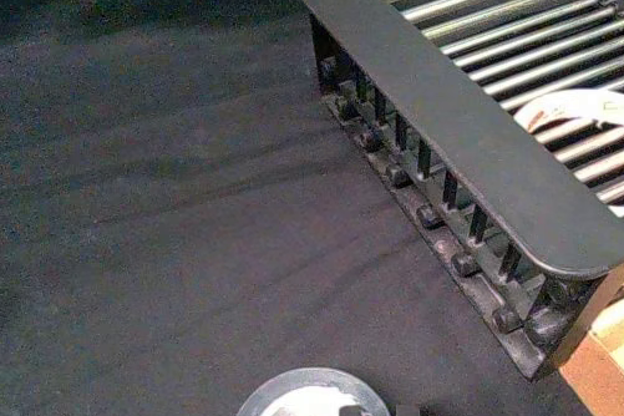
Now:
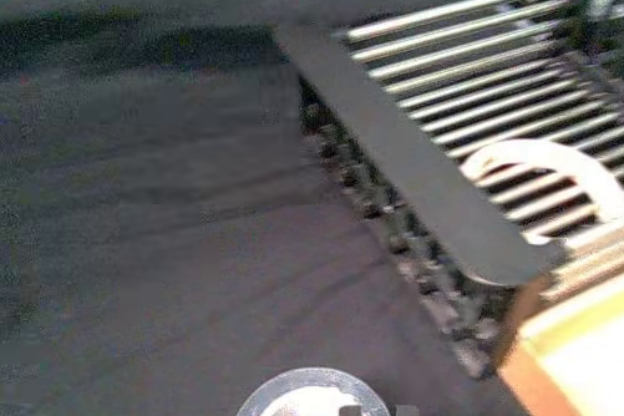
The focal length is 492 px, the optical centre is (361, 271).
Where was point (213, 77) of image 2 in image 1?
[219, 34]
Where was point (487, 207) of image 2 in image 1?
[553, 170]
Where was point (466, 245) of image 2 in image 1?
[527, 222]
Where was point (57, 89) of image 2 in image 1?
[50, 54]
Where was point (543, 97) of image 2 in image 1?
[601, 39]
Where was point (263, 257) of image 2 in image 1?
[276, 236]
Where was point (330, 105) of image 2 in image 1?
[348, 50]
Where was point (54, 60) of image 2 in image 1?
[46, 22]
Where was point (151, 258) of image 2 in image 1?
[150, 240]
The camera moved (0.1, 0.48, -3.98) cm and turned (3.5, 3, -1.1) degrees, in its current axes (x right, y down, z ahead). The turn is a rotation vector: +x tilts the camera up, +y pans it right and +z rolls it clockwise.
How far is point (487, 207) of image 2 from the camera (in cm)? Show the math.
In image 1: (553, 170)
Lens distortion: small
With the camera's turn undone = (553, 170) rotated by (-3.5, -3, 1.1) degrees = (524, 206)
Shift in x = 524 − 487 = 37 px
Pixels from centre = 524 − 361 = 163 px
Depth = (focal length × move right − pixels from centre × move ahead) ÷ shift = (492 × 0.1 − 163 × (-3.98)) ÷ 37 = (49.2 − (-648.74)) ÷ 37 = 697.94 ÷ 37 = 18.9 cm
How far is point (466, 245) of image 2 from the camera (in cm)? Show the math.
In image 1: (527, 222)
Lens distortion: small
With the camera's turn undone = (527, 222) rotated by (-3.5, -3, 1.1) degrees = (499, 256)
Shift in x = 499 − 466 = 33 px
Pixels from centre = 499 − 361 = 138 px
Depth = (focal length × move right − pixels from centre × move ahead) ÷ shift = (492 × 0.1 − 138 × (-3.98)) ÷ 33 = (49.2 − (-549.24)) ÷ 33 = 598.44 ÷ 33 = 18.1 cm
